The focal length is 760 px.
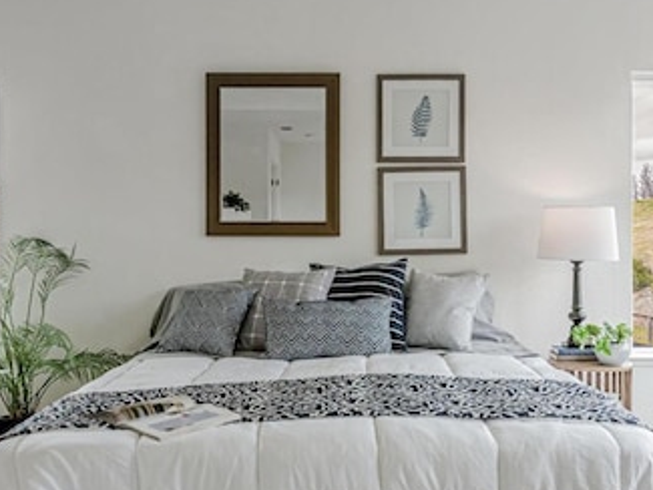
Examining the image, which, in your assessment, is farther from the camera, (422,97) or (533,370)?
(422,97)

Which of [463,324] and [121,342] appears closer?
[463,324]

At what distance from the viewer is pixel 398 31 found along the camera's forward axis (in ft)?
13.2

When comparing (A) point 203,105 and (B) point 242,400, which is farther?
(A) point 203,105

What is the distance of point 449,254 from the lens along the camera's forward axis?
4.03m

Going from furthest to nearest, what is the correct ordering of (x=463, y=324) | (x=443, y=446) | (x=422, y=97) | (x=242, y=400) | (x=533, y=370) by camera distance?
(x=422, y=97) → (x=463, y=324) → (x=533, y=370) → (x=242, y=400) → (x=443, y=446)

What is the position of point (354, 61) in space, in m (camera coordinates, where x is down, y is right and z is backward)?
(-0.98, 0.15, -4.02)

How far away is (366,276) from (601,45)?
5.90ft

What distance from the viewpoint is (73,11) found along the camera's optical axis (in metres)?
4.04

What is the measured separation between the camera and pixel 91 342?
4050 mm

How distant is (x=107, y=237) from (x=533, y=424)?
2.68 meters

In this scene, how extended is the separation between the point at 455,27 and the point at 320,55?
73cm

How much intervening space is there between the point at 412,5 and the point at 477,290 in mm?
1574

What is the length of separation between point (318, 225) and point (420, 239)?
1.80 feet

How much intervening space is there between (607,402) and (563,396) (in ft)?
0.45

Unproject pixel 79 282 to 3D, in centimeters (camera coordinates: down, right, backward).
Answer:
(20, -130, -404)

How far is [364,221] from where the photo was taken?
404cm

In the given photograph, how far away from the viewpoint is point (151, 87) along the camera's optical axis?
13.2ft

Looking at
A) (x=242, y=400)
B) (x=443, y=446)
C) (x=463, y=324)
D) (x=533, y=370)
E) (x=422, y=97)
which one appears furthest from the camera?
(x=422, y=97)

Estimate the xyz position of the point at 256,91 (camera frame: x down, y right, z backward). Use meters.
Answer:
(-0.81, -0.37, -4.01)

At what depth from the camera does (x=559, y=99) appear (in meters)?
4.01

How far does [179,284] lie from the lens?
4038 mm

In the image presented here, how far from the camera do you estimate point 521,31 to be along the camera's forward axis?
401 cm
